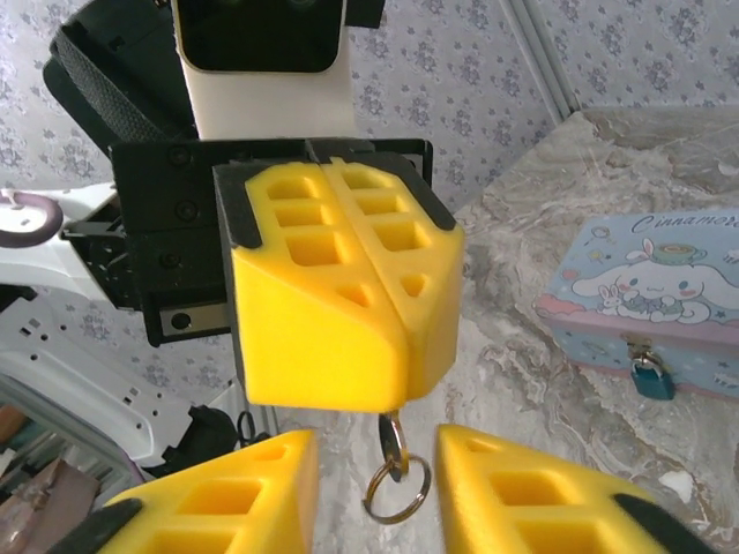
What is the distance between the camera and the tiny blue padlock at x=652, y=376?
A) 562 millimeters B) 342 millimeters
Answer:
B) 342 millimeters
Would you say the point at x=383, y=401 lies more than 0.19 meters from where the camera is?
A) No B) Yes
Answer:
A) No
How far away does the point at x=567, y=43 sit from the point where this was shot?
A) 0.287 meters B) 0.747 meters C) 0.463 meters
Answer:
B) 0.747 meters
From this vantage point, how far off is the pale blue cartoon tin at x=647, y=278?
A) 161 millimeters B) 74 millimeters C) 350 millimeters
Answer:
C) 350 millimeters
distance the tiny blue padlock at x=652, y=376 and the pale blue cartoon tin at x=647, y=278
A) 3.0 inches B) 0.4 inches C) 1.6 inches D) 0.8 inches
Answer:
A) 3.0 inches
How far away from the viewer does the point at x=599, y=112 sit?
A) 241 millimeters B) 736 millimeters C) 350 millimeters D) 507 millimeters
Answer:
B) 736 millimeters
